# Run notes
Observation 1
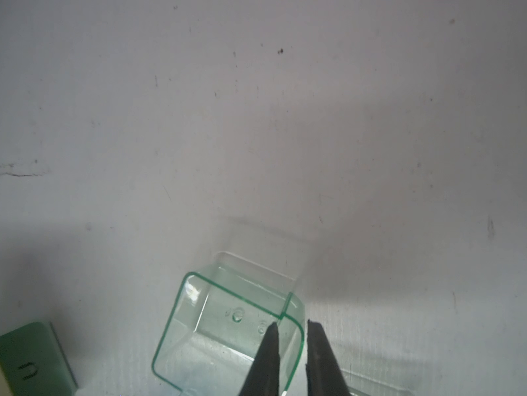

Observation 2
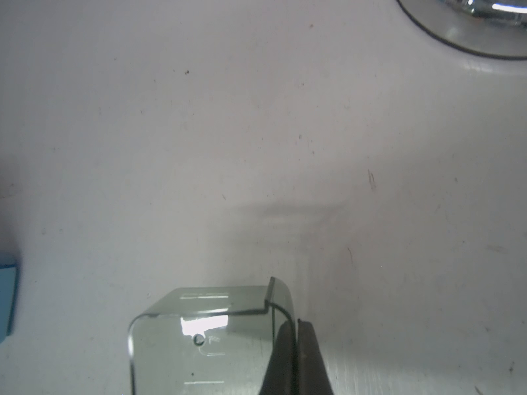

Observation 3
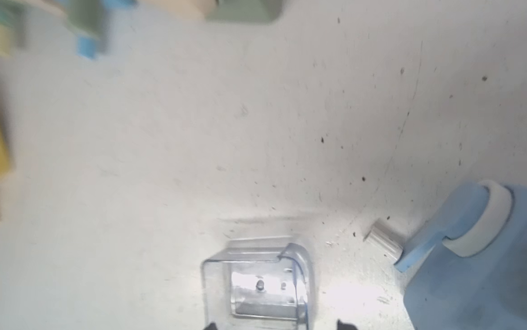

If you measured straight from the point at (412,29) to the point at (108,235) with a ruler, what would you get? Approximately 22.9 cm.
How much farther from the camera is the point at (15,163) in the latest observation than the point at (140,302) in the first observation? 8.4 cm.
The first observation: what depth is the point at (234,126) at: Approximately 13.1 cm.
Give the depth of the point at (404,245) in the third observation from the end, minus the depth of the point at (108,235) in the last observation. -9.7 cm.
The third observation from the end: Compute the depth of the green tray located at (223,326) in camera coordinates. Approximately 13.3 cm.
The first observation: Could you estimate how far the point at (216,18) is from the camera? Approximately 13.3 cm.
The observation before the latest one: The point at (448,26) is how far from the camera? Approximately 11.6 cm.
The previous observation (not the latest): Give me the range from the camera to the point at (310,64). Approximately 14.1 cm.
